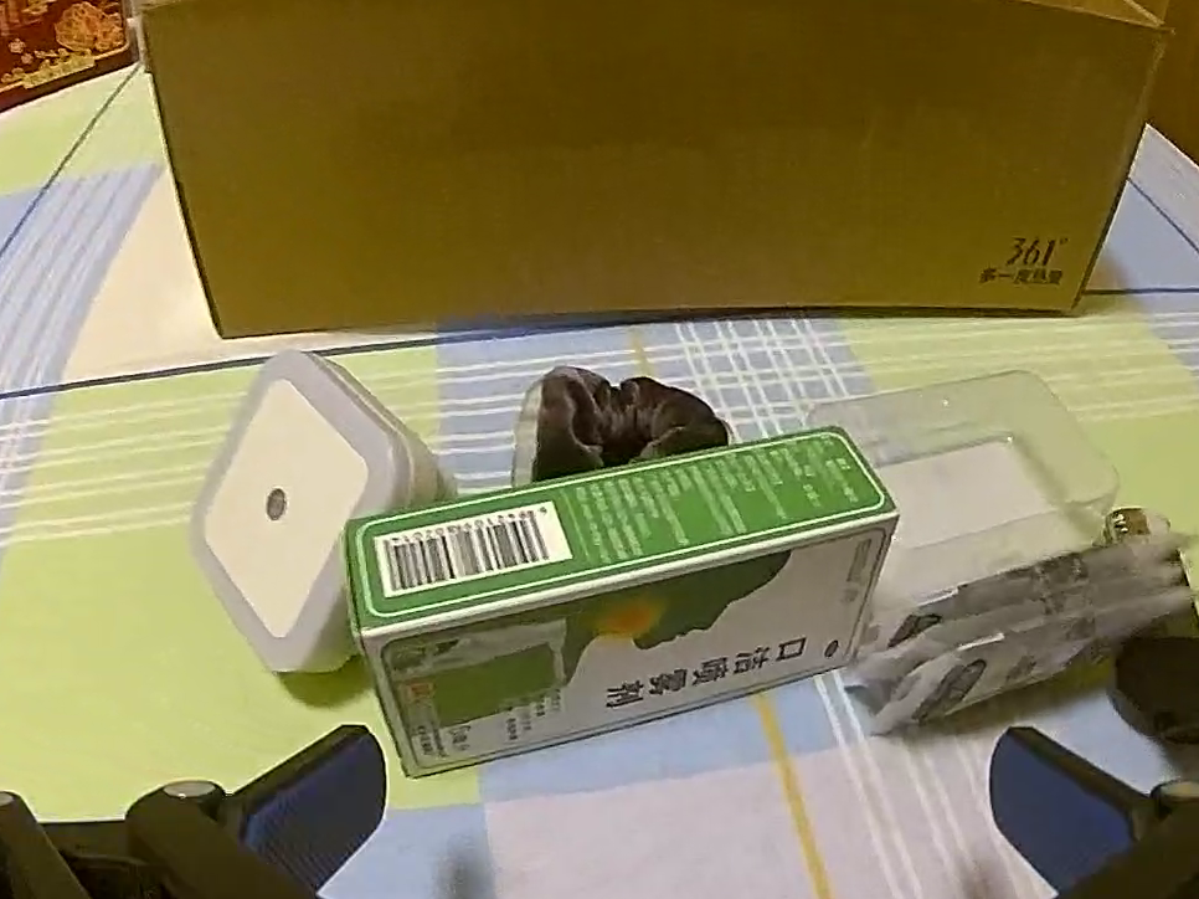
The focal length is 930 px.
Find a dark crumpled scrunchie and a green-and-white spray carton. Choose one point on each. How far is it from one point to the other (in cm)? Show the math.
Dark crumpled scrunchie: at (616, 425), depth ≈ 24.6 cm
Green-and-white spray carton: at (616, 592), depth ≈ 18.0 cm
Gap across the image ≈ 3.9 cm
Depth gap = 24.6 - 18.0 = 6.6 cm
Total distance = √(gap across the image² + depth gap²) = √(3.9² + 6.6²) = 7.7 cm
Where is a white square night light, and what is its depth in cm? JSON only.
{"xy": [305, 518], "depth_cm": 19.9}
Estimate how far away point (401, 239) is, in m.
0.284
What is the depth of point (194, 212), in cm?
25.9
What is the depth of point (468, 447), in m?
0.277
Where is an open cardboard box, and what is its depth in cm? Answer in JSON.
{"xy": [653, 133], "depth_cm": 26.9}
